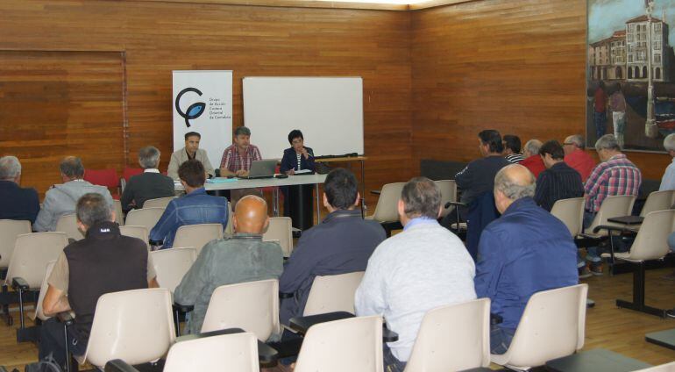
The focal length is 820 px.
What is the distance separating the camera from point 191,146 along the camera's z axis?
383 inches

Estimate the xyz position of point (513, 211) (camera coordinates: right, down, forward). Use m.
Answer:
(0.86, 0.12, 4.01)

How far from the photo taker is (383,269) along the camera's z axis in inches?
139

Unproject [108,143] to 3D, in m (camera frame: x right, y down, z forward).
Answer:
(-3.19, -0.59, 11.48)

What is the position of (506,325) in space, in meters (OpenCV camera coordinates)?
(0.81, 0.67, 3.95)

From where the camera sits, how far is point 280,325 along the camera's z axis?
4398mm

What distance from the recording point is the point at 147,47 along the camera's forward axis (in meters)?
11.5

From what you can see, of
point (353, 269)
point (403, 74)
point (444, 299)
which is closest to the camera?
point (444, 299)

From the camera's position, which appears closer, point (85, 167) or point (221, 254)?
point (221, 254)

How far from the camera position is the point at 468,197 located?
751 cm

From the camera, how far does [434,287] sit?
3.52 meters

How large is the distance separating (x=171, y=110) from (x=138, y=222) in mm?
5350

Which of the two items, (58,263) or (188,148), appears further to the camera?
(188,148)

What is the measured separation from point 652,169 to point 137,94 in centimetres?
690

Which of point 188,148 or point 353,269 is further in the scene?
point 188,148

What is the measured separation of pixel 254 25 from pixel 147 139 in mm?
2363

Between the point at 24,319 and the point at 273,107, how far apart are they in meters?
6.58

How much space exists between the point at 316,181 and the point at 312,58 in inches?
167

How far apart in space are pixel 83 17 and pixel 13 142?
191 cm

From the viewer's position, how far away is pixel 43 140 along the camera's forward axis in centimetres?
1104

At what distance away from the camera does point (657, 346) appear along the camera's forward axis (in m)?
5.68

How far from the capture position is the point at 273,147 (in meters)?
12.4

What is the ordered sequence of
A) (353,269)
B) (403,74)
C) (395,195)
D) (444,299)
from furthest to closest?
1. (403,74)
2. (395,195)
3. (353,269)
4. (444,299)
